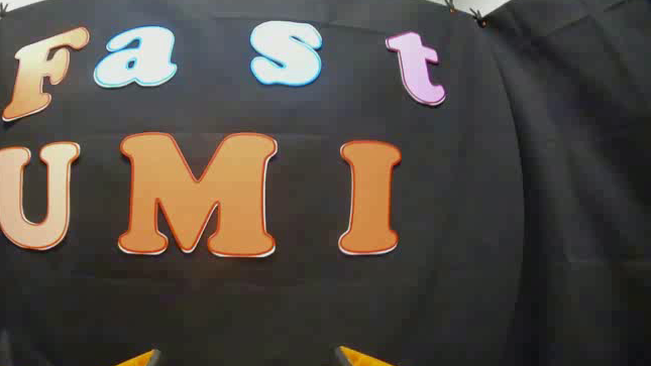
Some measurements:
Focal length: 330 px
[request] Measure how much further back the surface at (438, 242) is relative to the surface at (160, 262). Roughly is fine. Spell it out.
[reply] two hundred ten millimetres
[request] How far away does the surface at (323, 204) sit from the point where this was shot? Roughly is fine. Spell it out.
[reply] seven hundred ninety-three millimetres
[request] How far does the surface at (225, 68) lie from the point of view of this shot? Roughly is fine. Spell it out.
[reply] seven hundred eighty-three millimetres
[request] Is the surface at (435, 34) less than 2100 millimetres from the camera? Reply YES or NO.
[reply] YES
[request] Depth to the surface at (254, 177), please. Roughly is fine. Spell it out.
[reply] seven hundred forty-three millimetres
